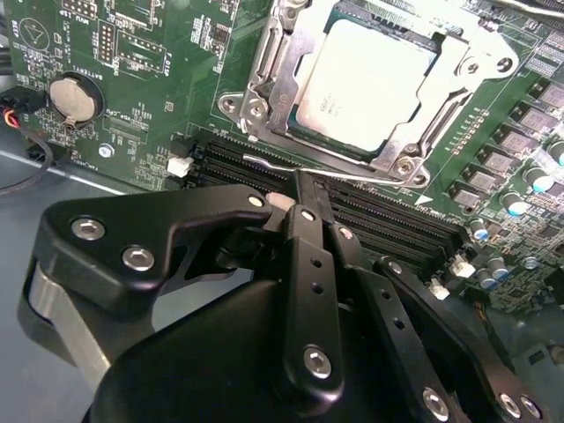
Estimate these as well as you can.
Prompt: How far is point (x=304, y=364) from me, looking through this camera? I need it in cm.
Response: 6.1 cm.

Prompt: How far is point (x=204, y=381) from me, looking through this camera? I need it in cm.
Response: 5.8 cm.

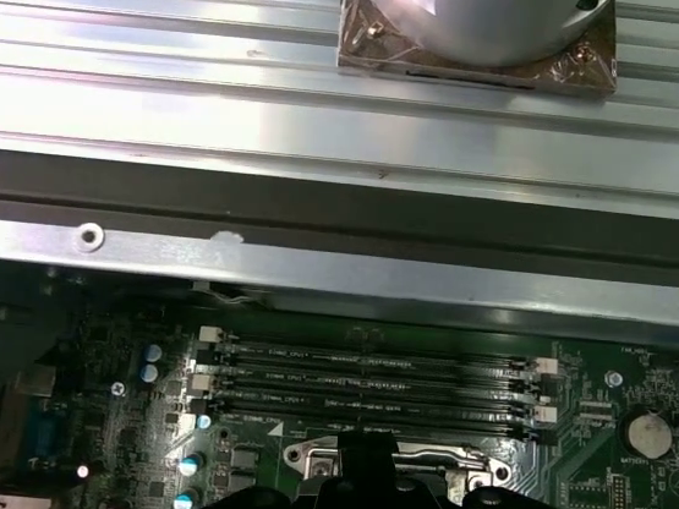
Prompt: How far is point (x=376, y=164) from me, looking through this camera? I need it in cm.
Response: 27.5 cm.

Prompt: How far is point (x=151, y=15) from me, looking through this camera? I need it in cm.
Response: 28.3 cm.

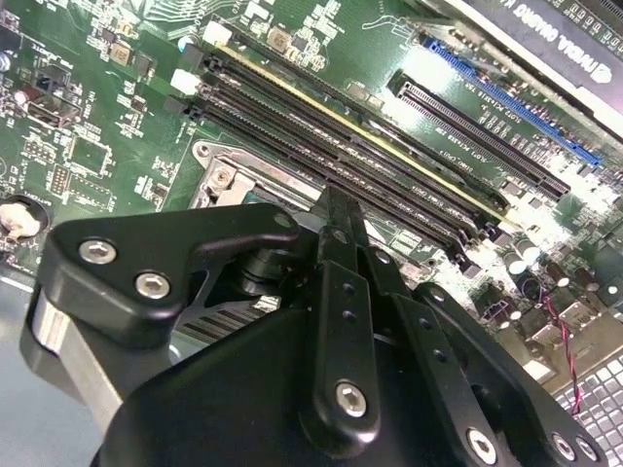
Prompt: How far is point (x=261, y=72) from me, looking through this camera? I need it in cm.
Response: 15.2 cm.

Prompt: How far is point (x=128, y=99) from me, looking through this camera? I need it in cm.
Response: 16.4 cm.

